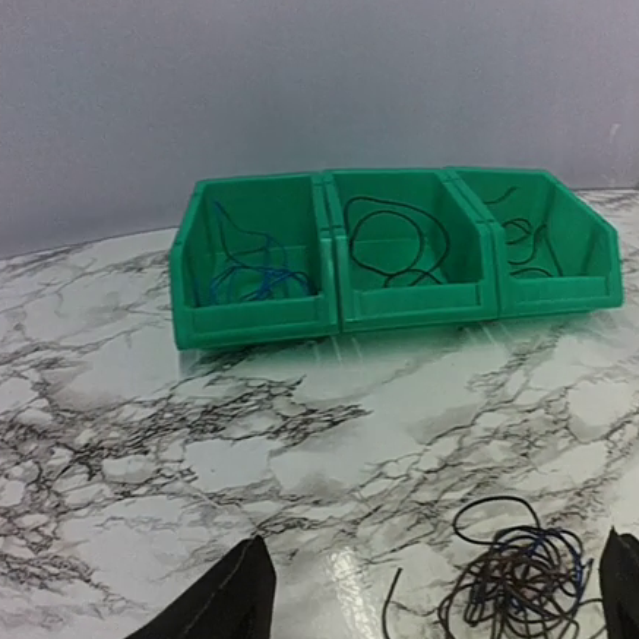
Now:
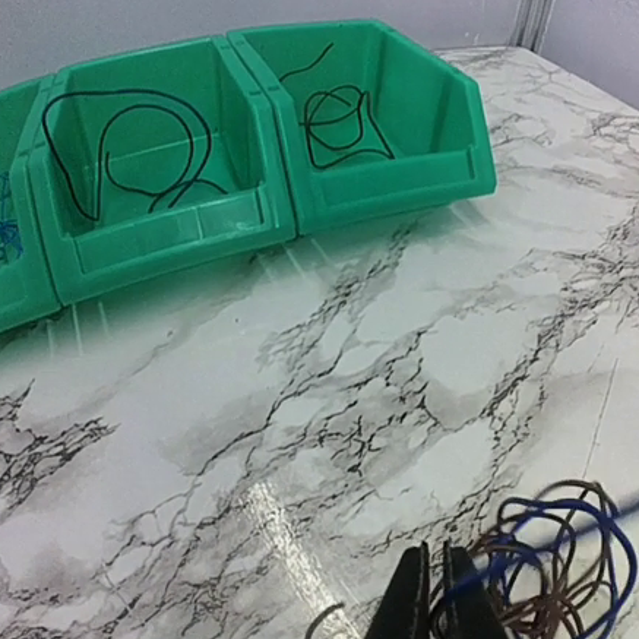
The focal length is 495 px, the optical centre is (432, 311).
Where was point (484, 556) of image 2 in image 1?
[596, 512]
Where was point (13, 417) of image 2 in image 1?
[289, 395]
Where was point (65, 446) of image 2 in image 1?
[332, 417]
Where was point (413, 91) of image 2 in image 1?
[571, 230]
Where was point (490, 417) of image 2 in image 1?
[607, 440]
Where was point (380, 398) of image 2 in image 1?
[542, 420]
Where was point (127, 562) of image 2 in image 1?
[375, 486]
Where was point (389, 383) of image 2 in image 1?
[547, 413]
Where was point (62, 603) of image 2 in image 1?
[322, 505]
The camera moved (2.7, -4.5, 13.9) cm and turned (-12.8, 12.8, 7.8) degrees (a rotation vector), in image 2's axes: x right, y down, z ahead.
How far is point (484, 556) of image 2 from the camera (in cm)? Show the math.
Same point in image 1: (596, 512)
Lens distortion: too large to triangulate
Estimated depth ≈ 16.8 cm
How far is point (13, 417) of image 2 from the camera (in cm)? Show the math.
Same point in image 1: (289, 395)
Lens distortion: too large to triangulate
Estimated depth ≈ 16.7 cm
